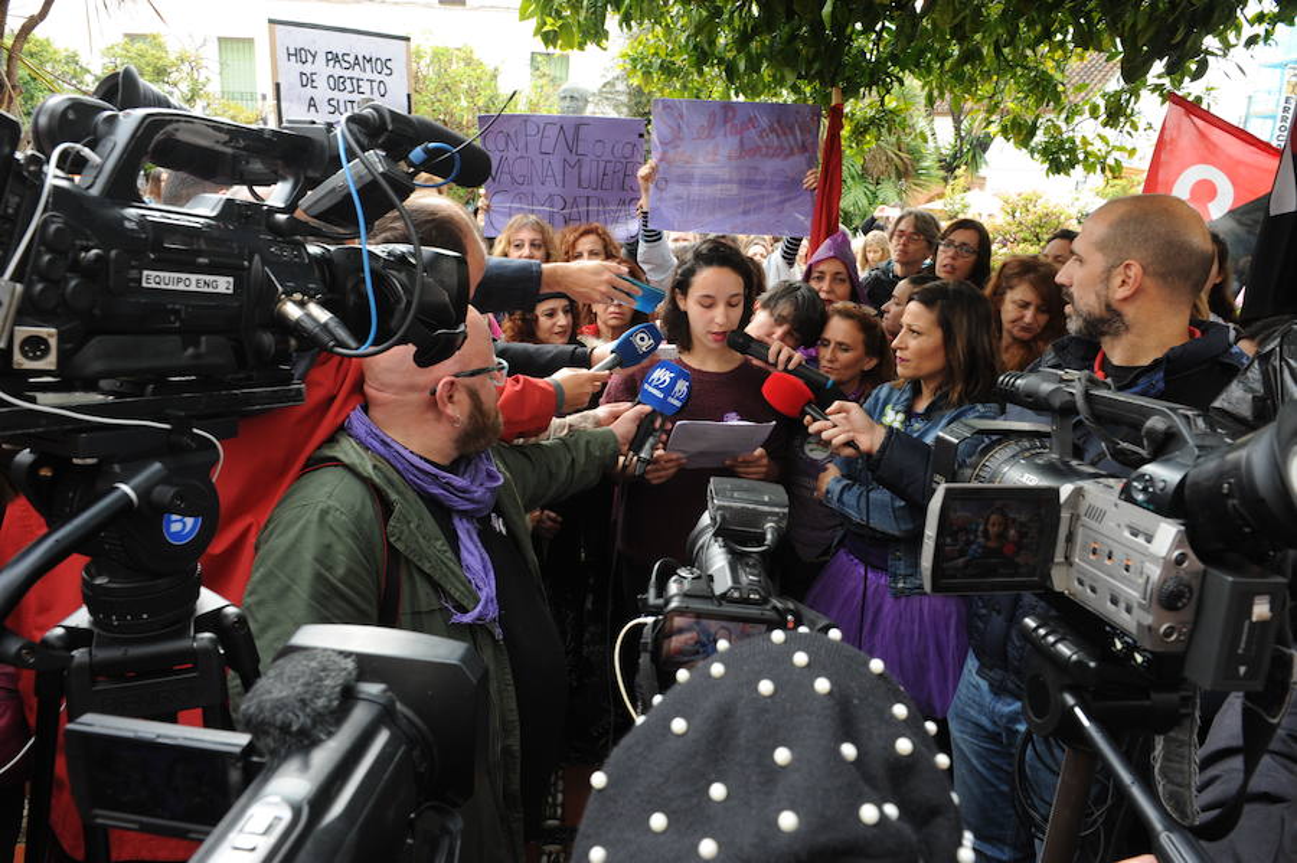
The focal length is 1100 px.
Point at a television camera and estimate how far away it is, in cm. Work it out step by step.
Position in the image: (721, 584)
Edges: (652, 693), (778, 486)
Span in pixels = sqrt((778 - 652)^2 + (693 - 486)^2) = 242 px
Physical span: about 28.0 cm
Depth = focal length * physical span / span in pixels = 1100 * 28.0 / 242 = 127.3 cm
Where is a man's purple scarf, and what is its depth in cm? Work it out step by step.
Position in the image: (453, 497)
Edges: (360, 405), (499, 618)
Span in pixels = sqrt((499 - 360)^2 + (618 - 405)^2) = 254 px
Physical span: about 37.0 cm
Depth = focal length * physical span / span in pixels = 1100 * 37.0 / 254 = 160.2 cm
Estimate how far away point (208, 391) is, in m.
1.12
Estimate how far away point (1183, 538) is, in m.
1.16
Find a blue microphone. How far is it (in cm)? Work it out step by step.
Position in the image: (663, 407)
Edges: (633, 473), (675, 363)
Span in pixels = sqrt((675 - 633)^2 + (473 - 363)^2) = 118 px
Physical span: about 23.5 cm
Depth = focal length * physical span / span in pixels = 1100 * 23.5 / 118 = 219.1 cm
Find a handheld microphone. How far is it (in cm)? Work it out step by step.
Position in the image: (800, 372)
Edges: (729, 334), (845, 399)
Span in pixels = sqrt((845 - 729)^2 + (399 - 334)^2) = 133 px
Physical span: about 26.2 cm
Depth = focal length * physical span / span in pixels = 1100 * 26.2 / 133 = 216.7 cm
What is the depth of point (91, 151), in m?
1.04
